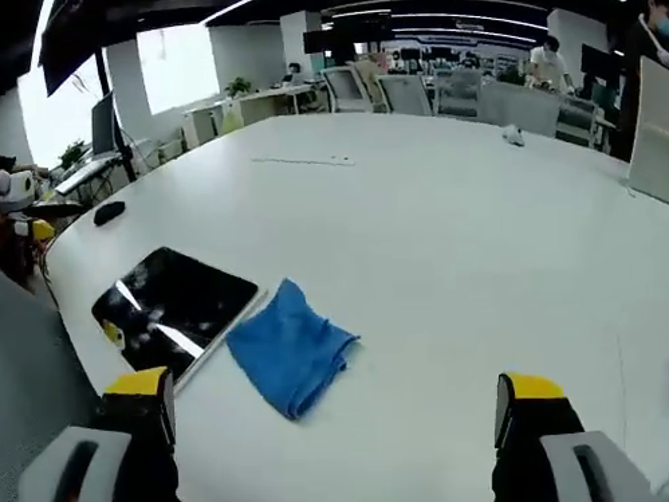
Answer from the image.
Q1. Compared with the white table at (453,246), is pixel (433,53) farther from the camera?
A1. Yes.

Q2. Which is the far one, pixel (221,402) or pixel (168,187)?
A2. pixel (168,187)

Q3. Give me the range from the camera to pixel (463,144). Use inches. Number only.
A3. 26.1

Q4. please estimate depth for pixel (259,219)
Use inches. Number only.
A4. 16.7

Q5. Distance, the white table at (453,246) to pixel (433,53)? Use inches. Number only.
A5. 223.0

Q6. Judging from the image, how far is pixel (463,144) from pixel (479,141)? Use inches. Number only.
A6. 2.9

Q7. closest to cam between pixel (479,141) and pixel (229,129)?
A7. pixel (479,141)

